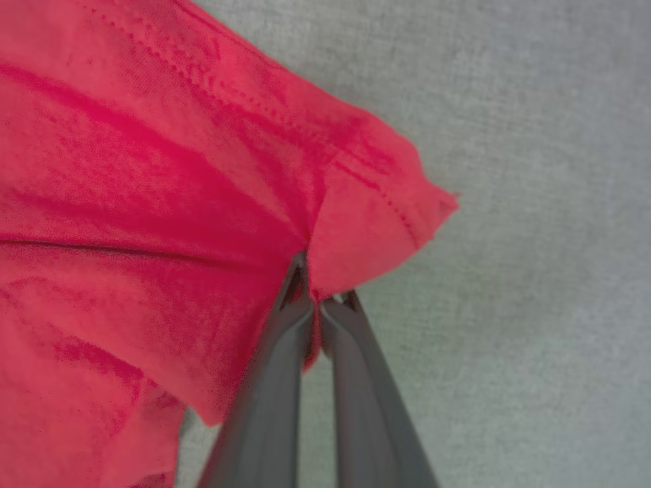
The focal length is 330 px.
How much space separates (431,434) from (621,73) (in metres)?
0.154

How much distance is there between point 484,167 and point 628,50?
0.069 meters

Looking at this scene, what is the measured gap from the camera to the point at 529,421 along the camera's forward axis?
0.146 metres

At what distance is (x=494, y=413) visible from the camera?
141 millimetres

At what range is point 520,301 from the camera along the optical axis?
12.9cm

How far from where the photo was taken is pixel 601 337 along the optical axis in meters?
0.142

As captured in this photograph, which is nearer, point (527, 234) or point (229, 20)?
point (229, 20)

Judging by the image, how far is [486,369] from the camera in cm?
13.4

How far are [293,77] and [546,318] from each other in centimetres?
13.0

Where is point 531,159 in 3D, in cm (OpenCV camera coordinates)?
(7.2, -3.0, 11.7)

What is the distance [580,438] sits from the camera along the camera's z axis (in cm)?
15.6

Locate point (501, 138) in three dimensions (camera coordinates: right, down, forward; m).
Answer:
(0.060, -0.036, 0.114)

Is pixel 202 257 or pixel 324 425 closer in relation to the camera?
pixel 202 257

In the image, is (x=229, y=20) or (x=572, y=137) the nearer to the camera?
(x=229, y=20)

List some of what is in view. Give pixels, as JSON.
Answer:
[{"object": "garment", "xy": [84, 204]}]

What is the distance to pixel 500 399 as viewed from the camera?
14.0 cm

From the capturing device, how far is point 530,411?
0.144 meters

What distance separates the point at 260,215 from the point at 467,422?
12.1 cm
